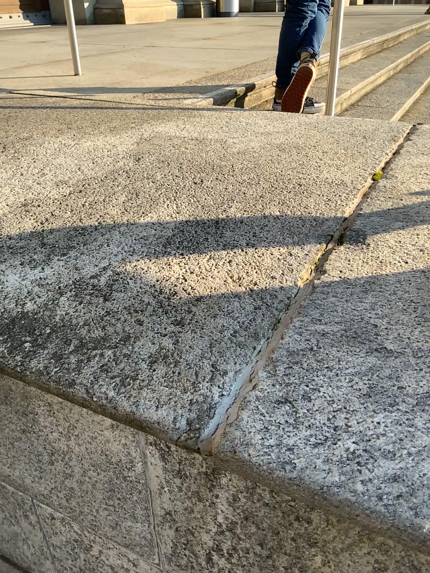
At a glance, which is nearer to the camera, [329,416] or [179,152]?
[329,416]

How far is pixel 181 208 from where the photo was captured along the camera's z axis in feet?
2.98

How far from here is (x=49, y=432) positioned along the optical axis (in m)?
0.85

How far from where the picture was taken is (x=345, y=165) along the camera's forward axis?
1.10m

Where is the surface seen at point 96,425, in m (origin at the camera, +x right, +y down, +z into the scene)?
(-0.19, 0.23, 0.76)

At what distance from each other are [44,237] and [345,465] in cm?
62

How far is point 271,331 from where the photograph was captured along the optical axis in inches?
23.2

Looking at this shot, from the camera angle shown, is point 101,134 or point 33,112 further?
point 33,112

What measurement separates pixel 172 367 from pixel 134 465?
0.32 meters

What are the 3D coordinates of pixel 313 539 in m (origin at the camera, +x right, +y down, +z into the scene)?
(0.13, 0.35, 0.64)

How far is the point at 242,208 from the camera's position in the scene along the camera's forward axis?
0.90 m

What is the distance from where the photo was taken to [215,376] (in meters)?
0.52

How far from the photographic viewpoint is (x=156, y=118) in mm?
1603

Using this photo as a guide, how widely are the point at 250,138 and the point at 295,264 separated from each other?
712mm

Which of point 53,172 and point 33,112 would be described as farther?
point 33,112

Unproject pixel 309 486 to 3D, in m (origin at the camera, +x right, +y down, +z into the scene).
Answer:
(0.08, 0.18, 0.41)

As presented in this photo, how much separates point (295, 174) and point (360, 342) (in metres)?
0.57

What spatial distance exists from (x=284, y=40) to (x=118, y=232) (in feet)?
6.09

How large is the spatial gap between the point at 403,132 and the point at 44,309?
45.9 inches

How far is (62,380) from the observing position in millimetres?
533

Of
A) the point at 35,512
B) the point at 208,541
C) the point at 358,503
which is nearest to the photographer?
the point at 358,503

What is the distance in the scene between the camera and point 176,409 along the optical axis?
49 centimetres

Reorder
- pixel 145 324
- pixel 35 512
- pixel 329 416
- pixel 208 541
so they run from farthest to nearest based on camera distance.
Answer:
pixel 35 512, pixel 208 541, pixel 145 324, pixel 329 416
